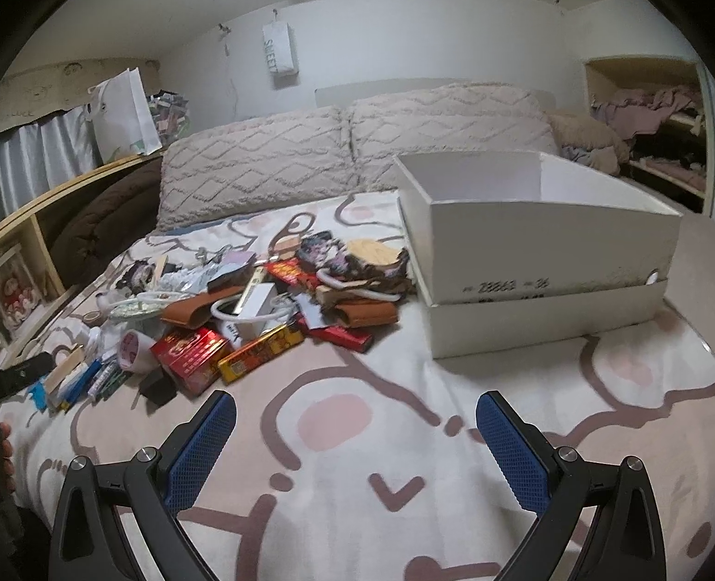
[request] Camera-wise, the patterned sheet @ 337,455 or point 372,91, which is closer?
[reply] The nearer one is the patterned sheet @ 337,455.
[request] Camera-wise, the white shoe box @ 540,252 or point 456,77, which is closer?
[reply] The nearer one is the white shoe box @ 540,252.
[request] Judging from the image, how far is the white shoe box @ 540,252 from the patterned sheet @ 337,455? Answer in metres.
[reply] Approximately 0.176 m.
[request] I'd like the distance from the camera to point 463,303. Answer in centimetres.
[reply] The depth is 18.1 cm.
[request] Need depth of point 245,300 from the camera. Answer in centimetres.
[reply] Roughly 27.4 cm from the viewpoint.
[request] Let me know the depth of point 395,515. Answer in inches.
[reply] Depth: 4.0 in.
